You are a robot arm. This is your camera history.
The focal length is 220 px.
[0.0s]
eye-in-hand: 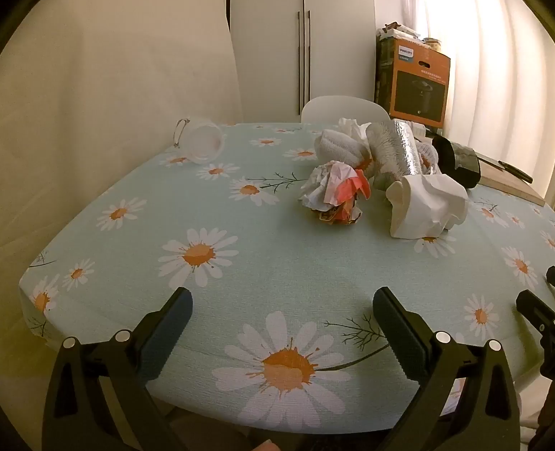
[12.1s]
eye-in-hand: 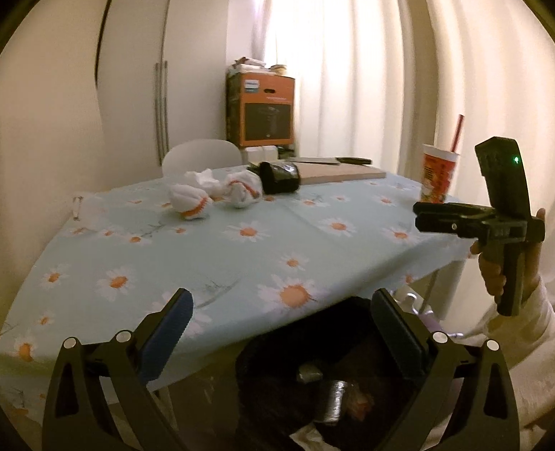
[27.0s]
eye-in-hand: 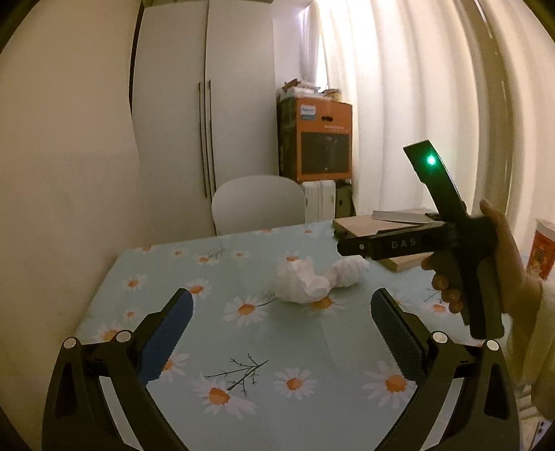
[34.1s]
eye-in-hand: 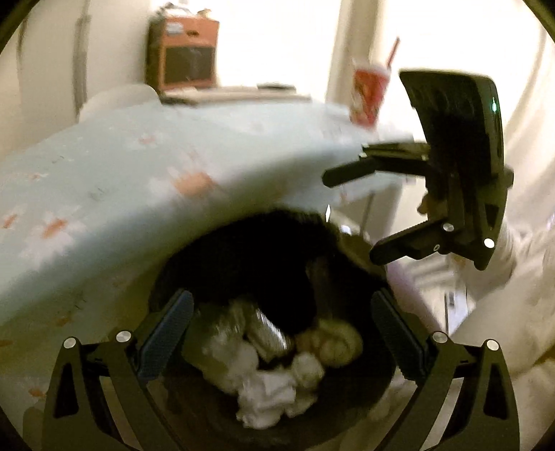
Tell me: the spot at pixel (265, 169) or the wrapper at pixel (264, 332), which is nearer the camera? spot at pixel (265, 169)
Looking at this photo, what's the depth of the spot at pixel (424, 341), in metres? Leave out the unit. 0.058
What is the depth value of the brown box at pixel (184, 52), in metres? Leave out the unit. 1.003
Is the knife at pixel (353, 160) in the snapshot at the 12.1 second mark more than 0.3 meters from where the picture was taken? Yes.
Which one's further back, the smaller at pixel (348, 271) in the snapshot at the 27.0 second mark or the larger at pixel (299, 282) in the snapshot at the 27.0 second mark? smaller
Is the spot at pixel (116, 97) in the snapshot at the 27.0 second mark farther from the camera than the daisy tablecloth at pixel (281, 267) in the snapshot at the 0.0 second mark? Yes.
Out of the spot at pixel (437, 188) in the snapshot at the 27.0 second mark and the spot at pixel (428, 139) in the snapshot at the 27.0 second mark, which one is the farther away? spot at pixel (428, 139) in the snapshot at the 27.0 second mark
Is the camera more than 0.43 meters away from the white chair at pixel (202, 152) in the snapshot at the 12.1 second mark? Yes.
